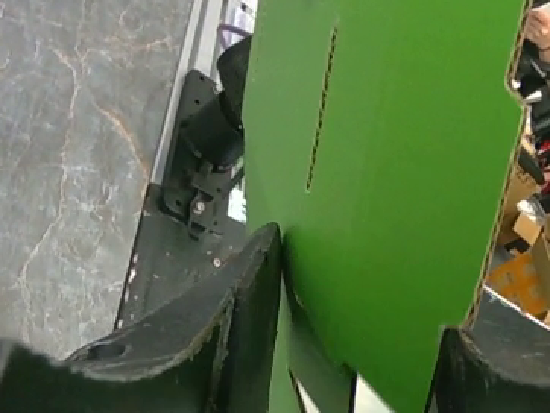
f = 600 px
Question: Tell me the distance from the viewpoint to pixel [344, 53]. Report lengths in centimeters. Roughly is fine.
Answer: approx. 11 centimeters

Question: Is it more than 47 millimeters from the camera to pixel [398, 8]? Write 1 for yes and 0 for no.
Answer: 1

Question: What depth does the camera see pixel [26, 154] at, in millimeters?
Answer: approx. 481 millimeters

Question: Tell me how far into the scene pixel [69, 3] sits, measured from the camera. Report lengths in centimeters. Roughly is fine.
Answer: approx. 59 centimeters

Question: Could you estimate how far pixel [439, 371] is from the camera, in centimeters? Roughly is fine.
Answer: approx. 8 centimeters

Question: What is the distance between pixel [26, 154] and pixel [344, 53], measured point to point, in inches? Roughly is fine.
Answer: approx. 17 inches

